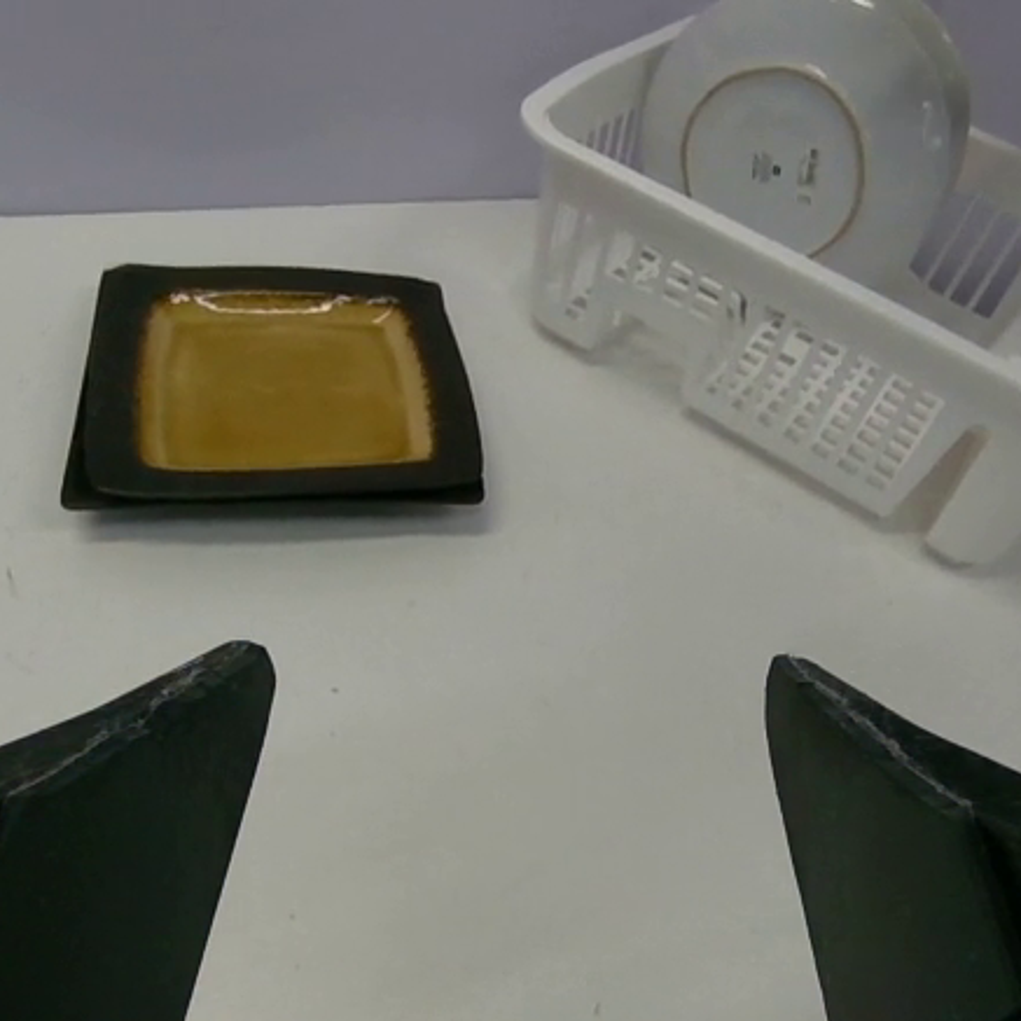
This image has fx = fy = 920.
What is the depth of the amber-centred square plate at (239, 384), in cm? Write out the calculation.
Actual size ≈ 20.1 cm
Opposite edges: (85, 384), (468, 384)
Size in pixels = 468 − 85 = 383 px
Depth = focal length × actual size / size in pixels = 920 × 20.1 / 383 = 48.3 cm
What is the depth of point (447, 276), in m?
0.657
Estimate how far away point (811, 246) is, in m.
0.618
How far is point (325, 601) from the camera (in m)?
0.454
